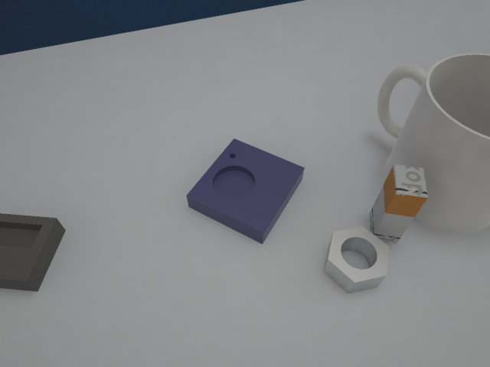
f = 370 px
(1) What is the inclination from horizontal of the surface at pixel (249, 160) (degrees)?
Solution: 0 degrees.
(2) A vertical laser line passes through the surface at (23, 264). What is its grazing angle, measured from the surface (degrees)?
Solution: 90 degrees.
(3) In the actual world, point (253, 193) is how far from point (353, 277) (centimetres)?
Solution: 9.5 cm.
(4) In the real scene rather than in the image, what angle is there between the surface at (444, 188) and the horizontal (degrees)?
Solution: 90 degrees.
